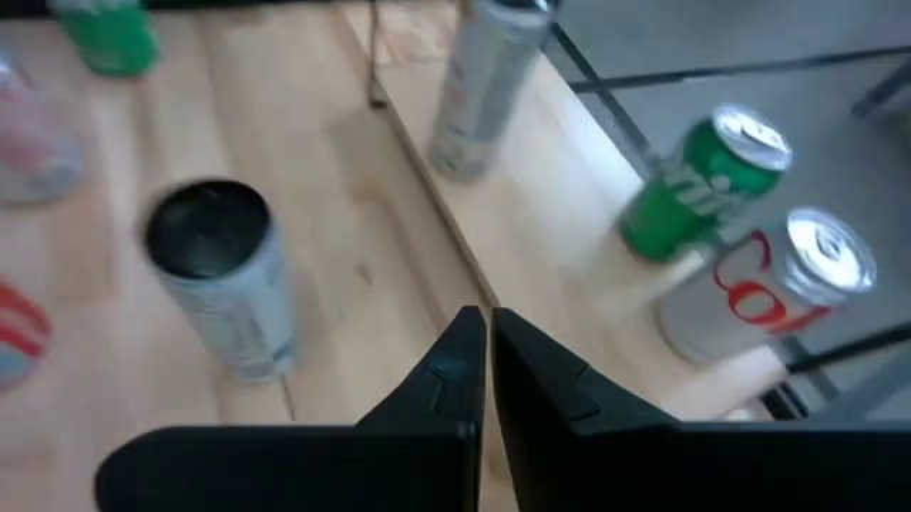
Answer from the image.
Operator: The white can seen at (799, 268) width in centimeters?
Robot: 6.2 centimetres
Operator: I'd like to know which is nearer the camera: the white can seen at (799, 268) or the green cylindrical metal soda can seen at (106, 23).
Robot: The white can
